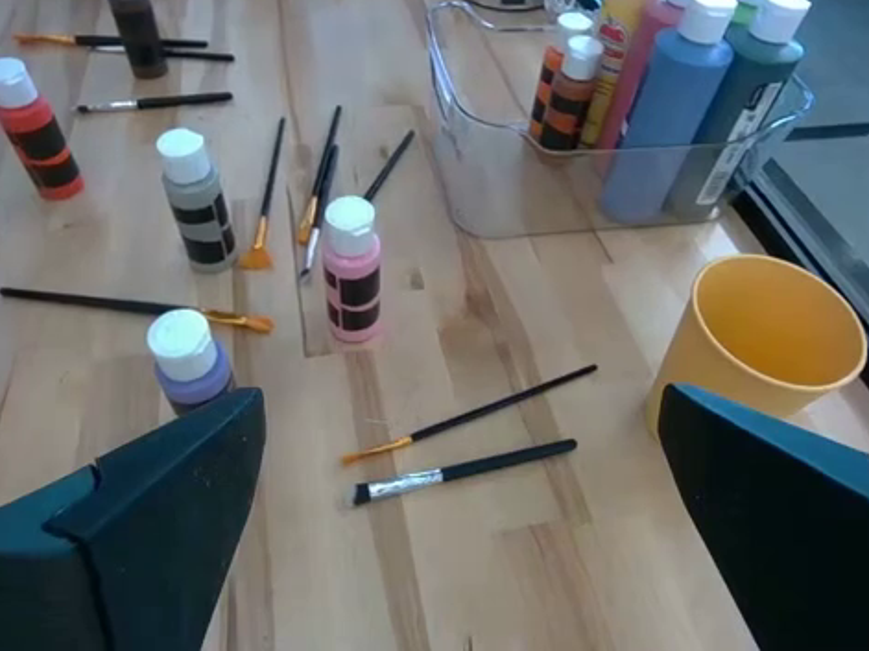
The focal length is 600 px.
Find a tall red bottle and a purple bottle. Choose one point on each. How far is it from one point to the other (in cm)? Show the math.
Tall red bottle: at (24, 113), depth ~ 39.9 cm
Purple bottle: at (192, 367), depth ~ 26.8 cm
Difference across the image ~ 22.9 cm
Depth difference = 39.9 - 26.8 = 13.1 cm
Total distance = sqrt(difference across the image**2 + depth difference**2) = sqrt(22.9**2 + 13.1**2) = 26.4 cm
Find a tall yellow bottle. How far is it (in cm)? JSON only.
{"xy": [615, 34], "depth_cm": 45.1}
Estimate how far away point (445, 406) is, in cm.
36.4
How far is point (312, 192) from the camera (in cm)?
47.5
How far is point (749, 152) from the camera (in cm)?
42.3
